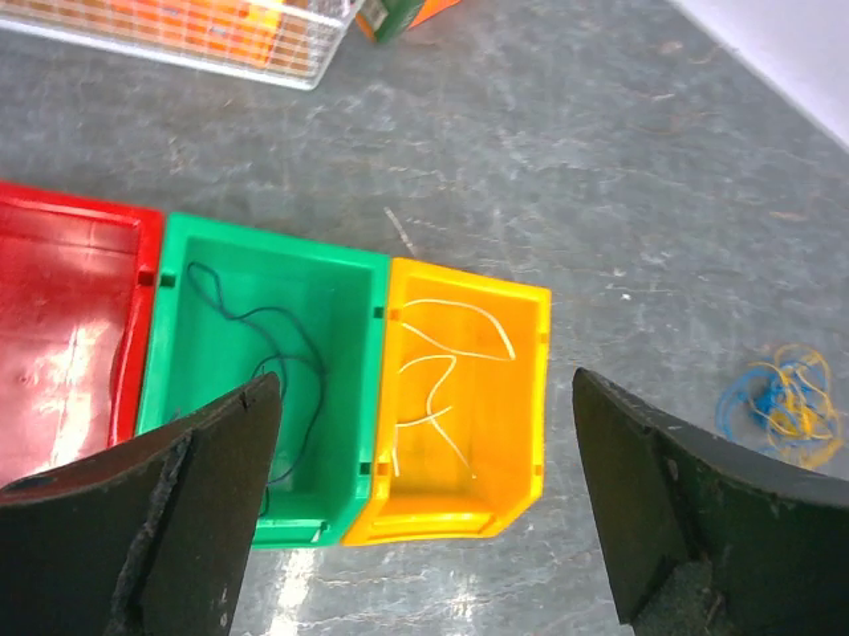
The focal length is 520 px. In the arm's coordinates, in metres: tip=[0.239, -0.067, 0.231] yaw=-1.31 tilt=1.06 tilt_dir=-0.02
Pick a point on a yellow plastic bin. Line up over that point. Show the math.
Yellow plastic bin: pixel (458, 449)
Spot straight below the gripper: (279, 385)
Error right in the picture ≈ 0.135 m
Error up in the picture ≈ -0.048 m
Picture right, in the arm's axes = (cos(yaw), sin(yaw)) = (cos(-1.31), sin(-1.31)) = (0.258, -0.966)
Picture up, in the arm's axes = (-sin(yaw), cos(yaw)) = (0.966, 0.258)
Move = error right * picture right + error up * picture up = 0.135 * (0.258, -0.966) + (-0.048) * (0.966, 0.258) = (-0.012, -0.143) m
Goal = tip + move = (0.239, -0.067) + (-0.012, -0.143) = (0.227, -0.210) m
Length of the move = sqrt((-0.012)^2 + (-0.143)^2) = 0.144 m
Lined up before the move (within 0.02 m)? 0.144 >= 0.02, so no
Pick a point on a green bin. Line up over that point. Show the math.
Green bin: pixel (243, 270)
Spot straight below the gripper: (279, 385)
Error right in the picture ≈ -0.028 m
Error up in the picture ≈ 0.072 m
Picture right, in the arm's axes = (cos(yaw), sin(yaw)) = (cos(-1.31), sin(-1.31)) = (0.258, -0.966)
Picture up, in the arm's axes = (-sin(yaw), cos(yaw)) = (0.966, 0.258)
Move = error right * picture right + error up * picture up = -0.028 * (0.258, -0.966) + 0.072 * (0.966, 0.258) = (0.062, 0.046) m
Goal = tip + move = (0.239, -0.067) + (0.062, 0.046) = (0.301, -0.021) m
Length of the move = sqrt(0.062^2 + 0.046^2) = 0.077 m
Lined up before the move (within 0.02 m)? 0.077 >= 0.02, so no
